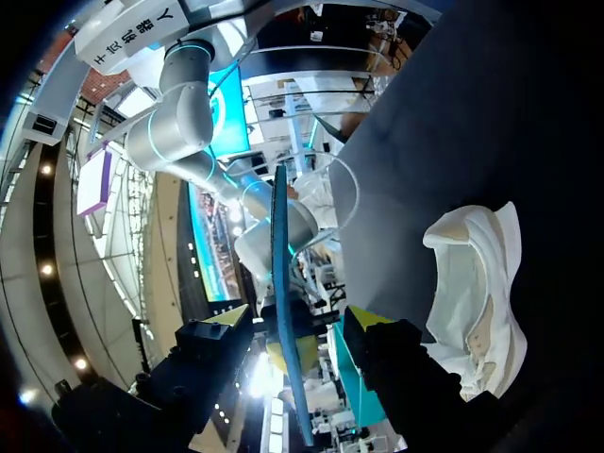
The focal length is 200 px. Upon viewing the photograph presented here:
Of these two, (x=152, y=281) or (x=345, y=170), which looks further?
(x=152, y=281)

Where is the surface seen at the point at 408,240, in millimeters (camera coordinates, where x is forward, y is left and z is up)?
(389, -234, -19)

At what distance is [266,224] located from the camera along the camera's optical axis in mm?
408

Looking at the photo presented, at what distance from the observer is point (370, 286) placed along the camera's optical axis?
660 millimetres

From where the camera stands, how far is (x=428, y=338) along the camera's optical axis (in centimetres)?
31.0

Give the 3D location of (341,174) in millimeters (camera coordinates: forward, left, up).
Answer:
(784, -168, 234)

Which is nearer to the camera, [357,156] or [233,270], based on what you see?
[357,156]

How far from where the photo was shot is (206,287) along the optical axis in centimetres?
594.7

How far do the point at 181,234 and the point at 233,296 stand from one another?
104.74 inches

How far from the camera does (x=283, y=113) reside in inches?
122.17

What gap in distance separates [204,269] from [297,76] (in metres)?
6.078

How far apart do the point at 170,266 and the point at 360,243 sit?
5780mm

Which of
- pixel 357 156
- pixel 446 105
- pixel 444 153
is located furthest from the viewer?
pixel 357 156

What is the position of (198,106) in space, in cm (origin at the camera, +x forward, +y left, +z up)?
(27.2, 18.2, 22.4)

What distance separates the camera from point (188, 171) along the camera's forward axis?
438 mm

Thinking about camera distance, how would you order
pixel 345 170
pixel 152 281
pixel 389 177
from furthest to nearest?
pixel 152 281
pixel 345 170
pixel 389 177

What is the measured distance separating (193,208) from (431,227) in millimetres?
6742

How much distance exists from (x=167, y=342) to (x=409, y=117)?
6744 millimetres

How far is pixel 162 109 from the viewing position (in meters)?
0.244

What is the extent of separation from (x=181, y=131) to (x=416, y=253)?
0.501m

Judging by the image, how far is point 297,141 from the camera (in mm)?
2109

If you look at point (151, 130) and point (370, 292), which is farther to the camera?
point (370, 292)

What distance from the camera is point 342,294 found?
7.574ft
